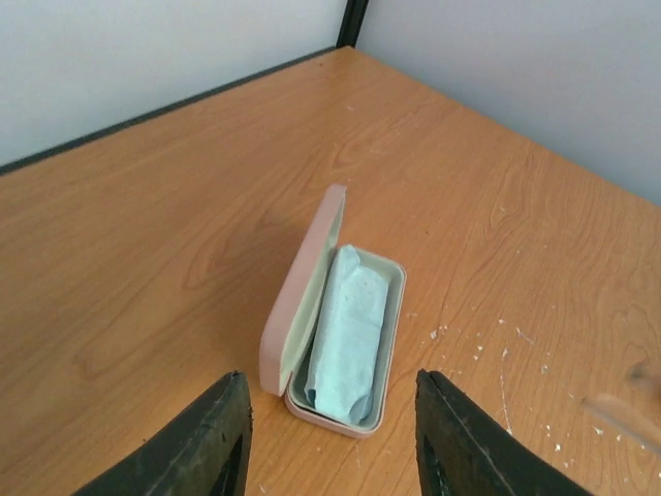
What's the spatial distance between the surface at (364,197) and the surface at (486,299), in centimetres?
~16.9 cm

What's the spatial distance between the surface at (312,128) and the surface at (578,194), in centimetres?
~40.2 cm

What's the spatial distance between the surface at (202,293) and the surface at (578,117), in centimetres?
~66.0 cm

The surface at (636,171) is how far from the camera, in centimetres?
That's 65.0 cm.

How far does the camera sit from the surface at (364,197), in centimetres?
Looks like 45.8 cm.

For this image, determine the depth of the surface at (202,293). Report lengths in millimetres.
Its depth is about 322 mm.

